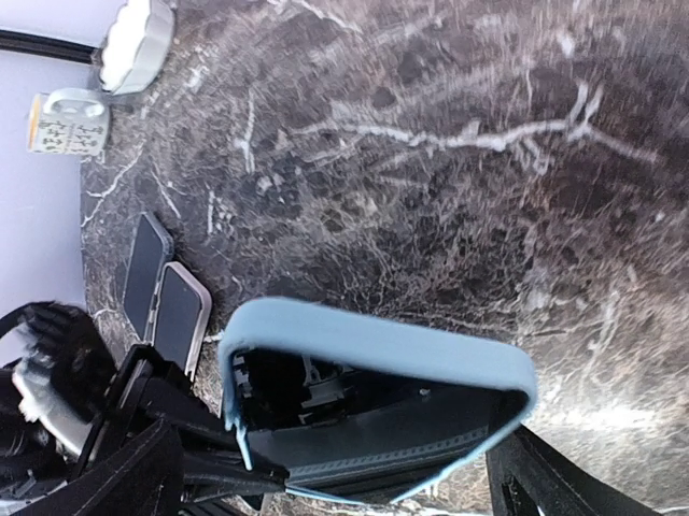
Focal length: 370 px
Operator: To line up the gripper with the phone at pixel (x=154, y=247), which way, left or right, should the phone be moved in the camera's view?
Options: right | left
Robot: right
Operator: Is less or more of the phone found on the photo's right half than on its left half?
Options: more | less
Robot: less
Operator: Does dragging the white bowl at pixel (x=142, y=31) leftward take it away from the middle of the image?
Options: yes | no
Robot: yes
